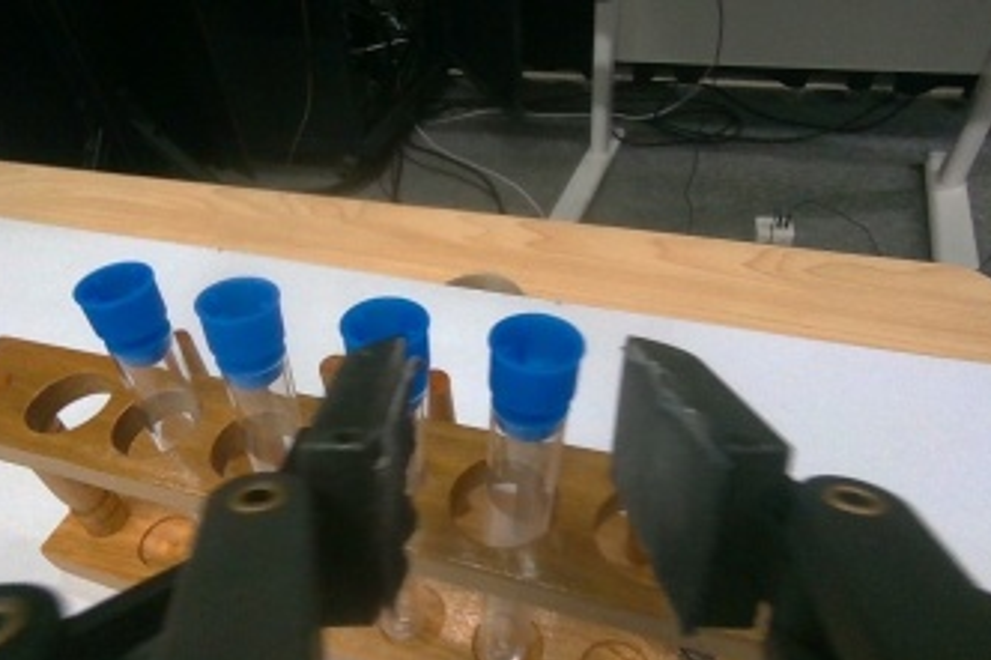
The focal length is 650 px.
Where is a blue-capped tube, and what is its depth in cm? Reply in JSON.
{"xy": [117, 300], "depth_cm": 13.4}
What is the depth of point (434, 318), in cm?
31.2
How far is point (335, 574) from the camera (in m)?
0.077
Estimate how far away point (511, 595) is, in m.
0.127
